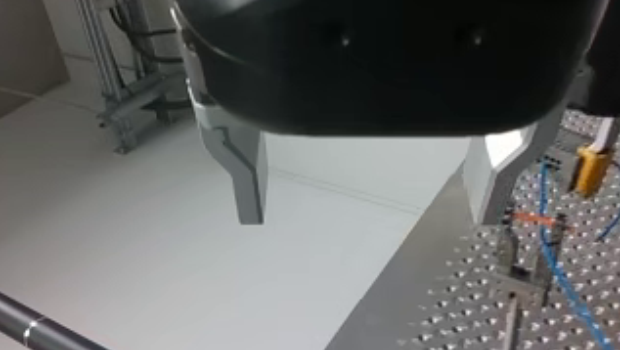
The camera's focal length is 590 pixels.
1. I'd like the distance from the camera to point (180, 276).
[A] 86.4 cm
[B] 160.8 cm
B
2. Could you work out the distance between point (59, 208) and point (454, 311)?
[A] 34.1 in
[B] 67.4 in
B
